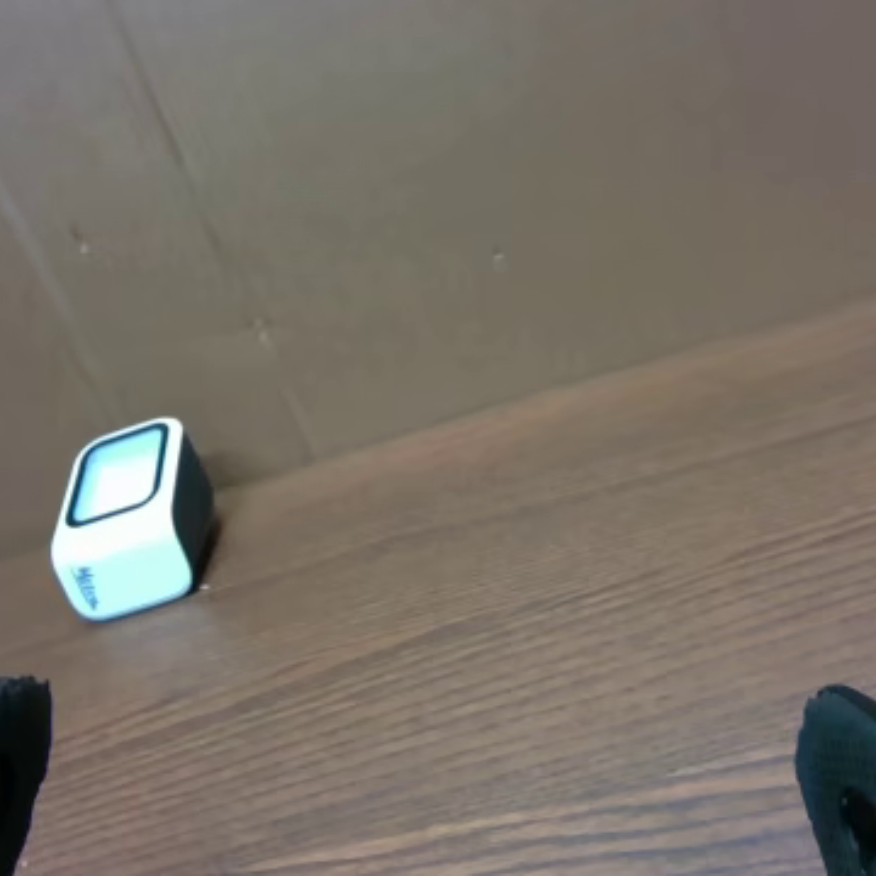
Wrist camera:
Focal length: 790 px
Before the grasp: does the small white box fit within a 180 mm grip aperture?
yes

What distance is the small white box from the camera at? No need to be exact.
517 mm

